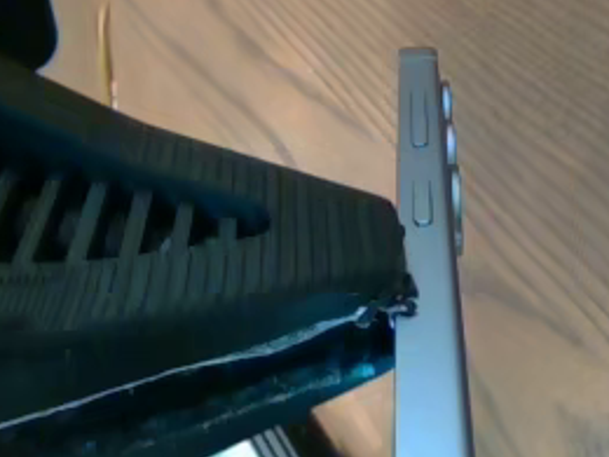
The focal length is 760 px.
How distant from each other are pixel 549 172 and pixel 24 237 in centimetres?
18.7

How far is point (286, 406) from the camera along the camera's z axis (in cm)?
8.6

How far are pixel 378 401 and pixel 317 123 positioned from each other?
5.60 inches

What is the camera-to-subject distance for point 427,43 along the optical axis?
285 mm

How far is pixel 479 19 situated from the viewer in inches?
10.07

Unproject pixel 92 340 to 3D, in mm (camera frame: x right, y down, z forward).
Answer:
(-18, 10, 70)

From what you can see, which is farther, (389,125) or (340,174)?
(340,174)

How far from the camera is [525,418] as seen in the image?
10.72 inches

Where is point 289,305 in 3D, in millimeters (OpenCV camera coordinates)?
(-1, 8, 79)

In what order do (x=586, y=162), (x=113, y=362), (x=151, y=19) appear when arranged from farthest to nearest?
1. (x=151, y=19)
2. (x=586, y=162)
3. (x=113, y=362)

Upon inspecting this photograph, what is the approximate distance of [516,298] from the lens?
0.26 meters

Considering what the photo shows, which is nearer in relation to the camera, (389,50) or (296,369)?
(296,369)

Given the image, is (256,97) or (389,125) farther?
(256,97)

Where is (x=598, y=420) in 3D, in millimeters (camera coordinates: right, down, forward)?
(97, 63, 237)

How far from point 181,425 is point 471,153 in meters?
0.21

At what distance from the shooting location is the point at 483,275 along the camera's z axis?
0.917 ft

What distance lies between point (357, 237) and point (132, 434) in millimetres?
31

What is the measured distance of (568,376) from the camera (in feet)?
0.81

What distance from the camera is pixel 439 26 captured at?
0.28 meters

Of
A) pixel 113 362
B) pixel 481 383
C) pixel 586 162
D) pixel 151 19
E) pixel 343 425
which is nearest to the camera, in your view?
pixel 113 362

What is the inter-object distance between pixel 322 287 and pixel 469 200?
208 millimetres

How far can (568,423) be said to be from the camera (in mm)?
251
